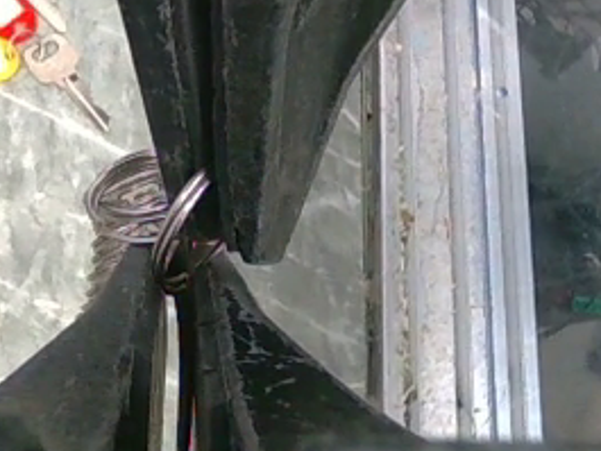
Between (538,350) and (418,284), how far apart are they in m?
0.077

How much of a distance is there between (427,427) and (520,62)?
0.714ft

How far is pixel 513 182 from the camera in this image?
0.497 metres

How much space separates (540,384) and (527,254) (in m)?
0.067

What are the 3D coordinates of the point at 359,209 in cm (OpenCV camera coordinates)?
(2.9, -0.9, 45.6)

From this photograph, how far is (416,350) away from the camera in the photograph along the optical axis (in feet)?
1.487

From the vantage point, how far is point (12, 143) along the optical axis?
0.388m

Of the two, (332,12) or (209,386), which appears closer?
(209,386)

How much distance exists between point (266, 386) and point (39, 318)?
311mm

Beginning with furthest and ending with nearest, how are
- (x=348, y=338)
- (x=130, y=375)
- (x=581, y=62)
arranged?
1. (x=581, y=62)
2. (x=348, y=338)
3. (x=130, y=375)

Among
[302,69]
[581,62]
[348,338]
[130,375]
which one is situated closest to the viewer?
[130,375]

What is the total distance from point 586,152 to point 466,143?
0.281 feet

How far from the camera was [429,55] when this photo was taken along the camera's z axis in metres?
0.495

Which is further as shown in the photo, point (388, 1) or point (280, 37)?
point (388, 1)

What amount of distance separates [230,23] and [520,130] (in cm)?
42.9

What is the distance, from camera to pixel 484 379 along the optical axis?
46.5 centimetres

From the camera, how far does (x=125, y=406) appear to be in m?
0.081

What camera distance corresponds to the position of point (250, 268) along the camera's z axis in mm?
425

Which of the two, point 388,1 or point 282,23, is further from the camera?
point 388,1

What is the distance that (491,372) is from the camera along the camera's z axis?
1.535 feet

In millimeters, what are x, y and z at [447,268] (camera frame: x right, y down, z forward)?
(74, 21, 471)

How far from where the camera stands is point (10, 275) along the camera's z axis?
0.377 metres

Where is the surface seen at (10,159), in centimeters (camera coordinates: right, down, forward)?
(-13.0, -2.9, 38.7)
